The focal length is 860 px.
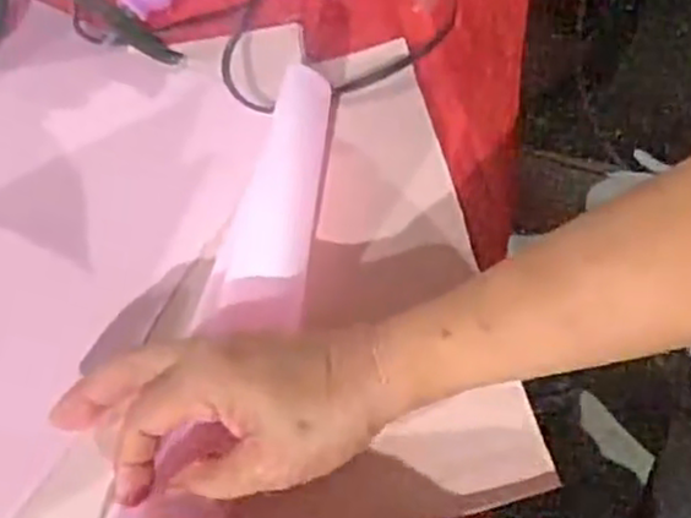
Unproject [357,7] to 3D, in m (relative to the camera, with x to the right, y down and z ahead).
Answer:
(0.007, -0.144, 0.495)

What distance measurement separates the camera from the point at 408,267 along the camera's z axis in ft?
1.413

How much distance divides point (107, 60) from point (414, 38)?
17.5 centimetres

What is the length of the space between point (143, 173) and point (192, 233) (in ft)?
0.149

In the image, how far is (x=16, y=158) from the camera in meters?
0.483

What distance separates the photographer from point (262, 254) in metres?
0.415

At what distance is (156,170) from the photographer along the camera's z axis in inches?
18.49

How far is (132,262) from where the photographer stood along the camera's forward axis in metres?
0.452

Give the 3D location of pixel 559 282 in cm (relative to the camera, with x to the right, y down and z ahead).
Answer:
(8.4, 0.9, 33.2)

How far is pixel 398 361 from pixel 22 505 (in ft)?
0.621

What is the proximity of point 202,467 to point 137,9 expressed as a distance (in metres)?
0.271

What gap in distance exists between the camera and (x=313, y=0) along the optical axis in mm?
496

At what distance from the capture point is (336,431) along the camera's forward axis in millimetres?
354

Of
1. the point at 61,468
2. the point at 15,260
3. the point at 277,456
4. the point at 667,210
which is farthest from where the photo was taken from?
the point at 15,260

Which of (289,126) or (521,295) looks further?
(289,126)

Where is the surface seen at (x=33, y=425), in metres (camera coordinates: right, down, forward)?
(-0.147, 0.079, 0.419)

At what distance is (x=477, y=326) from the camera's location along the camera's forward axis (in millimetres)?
343

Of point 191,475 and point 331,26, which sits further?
point 331,26

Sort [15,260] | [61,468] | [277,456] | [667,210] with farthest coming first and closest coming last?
[15,260], [61,468], [277,456], [667,210]

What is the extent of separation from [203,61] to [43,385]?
0.197 m

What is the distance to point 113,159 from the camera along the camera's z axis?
474mm

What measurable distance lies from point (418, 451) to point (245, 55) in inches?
9.67

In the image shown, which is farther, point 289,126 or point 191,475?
point 289,126
